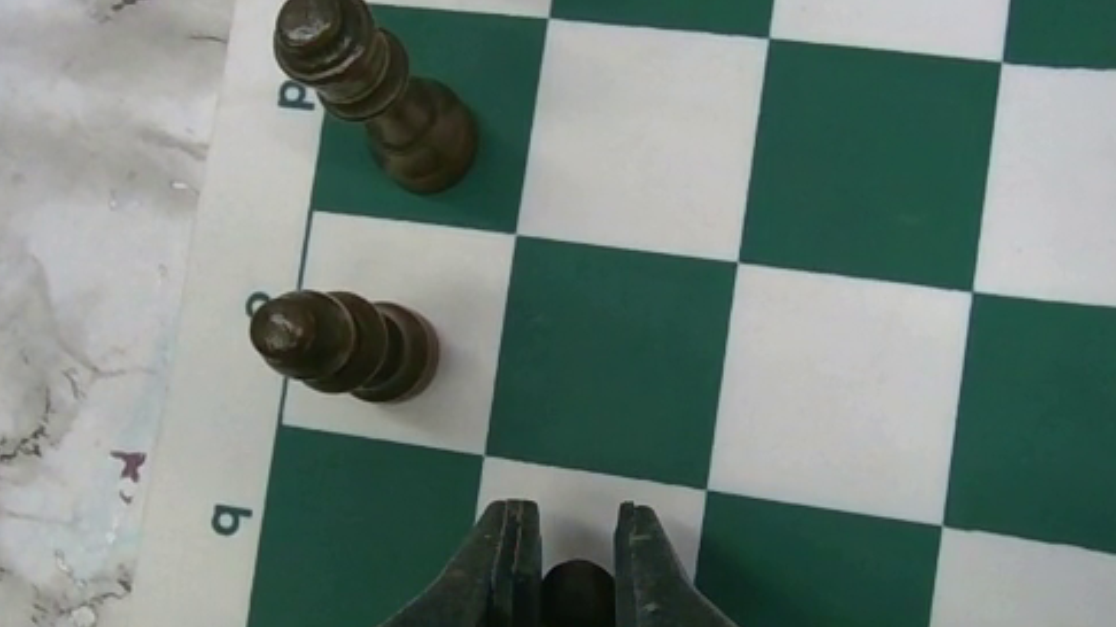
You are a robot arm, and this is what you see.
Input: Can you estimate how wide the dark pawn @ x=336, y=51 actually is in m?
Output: The dark pawn @ x=336, y=51 has a width of 0.012 m.
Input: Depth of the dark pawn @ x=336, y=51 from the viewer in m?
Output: The camera is separated from the dark pawn @ x=336, y=51 by 0.125 m.
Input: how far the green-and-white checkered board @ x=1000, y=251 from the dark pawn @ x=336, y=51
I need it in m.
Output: The real-world distance between the green-and-white checkered board @ x=1000, y=251 and the dark pawn @ x=336, y=51 is approximately 0.103 m.
